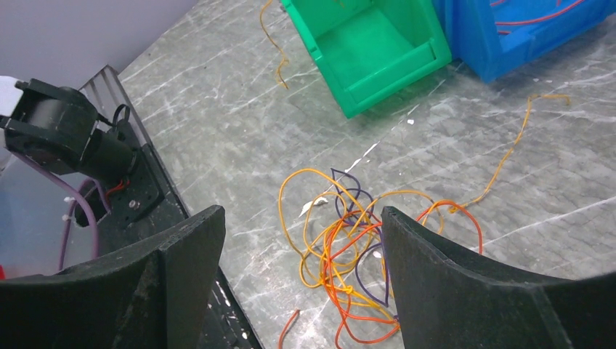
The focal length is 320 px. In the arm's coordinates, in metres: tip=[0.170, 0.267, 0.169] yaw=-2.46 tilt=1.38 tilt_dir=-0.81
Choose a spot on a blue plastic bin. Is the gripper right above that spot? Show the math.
Blue plastic bin: pixel (495, 51)
Spot straight below the gripper: (373, 274)
Error right in the picture ≈ 0.132 m
Error up in the picture ≈ 0.163 m
Picture right, in the arm's axes = (cos(yaw), sin(yaw)) = (cos(-2.46), sin(-2.46)) = (-0.777, -0.630)
Picture up, in the arm's axes = (-sin(yaw), cos(yaw)) = (0.630, -0.777)
Move = error right × picture right + error up × picture up = 0.132 × (-0.777, -0.630) + 0.163 × (0.630, -0.777) = (0.000, -0.210) m
Goal = tip + move = (0.170, 0.267) + (0.000, -0.210) = (0.170, 0.057) m
Distance to move = √(0.000² + (-0.210)²) = 0.210 m
Lined up (within 0.02 m)? 0.210 ≥ 0.02, so no
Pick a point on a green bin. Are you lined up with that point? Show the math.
Green bin: pixel (375, 41)
Spot straight below the gripper: (373, 274)
Error right in the picture ≈ 0.029 m
Error up in the picture ≈ 0.279 m
Picture right, in the arm's axes = (cos(yaw), sin(yaw)) = (cos(-2.46), sin(-2.46)) = (-0.777, -0.630)
Picture up, in the arm's axes = (-sin(yaw), cos(yaw)) = (0.630, -0.777)
Move = error right × picture right + error up × picture up = 0.029 × (-0.777, -0.630) + 0.279 × (0.630, -0.777) = (0.153, -0.235) m
Goal = tip + move = (0.170, 0.267) + (0.153, -0.235) = (0.323, 0.032) m
Distance to move = √(0.153² + (-0.235)²) = 0.280 m
Lined up (within 0.02 m)? 0.280 ≥ 0.02, so no
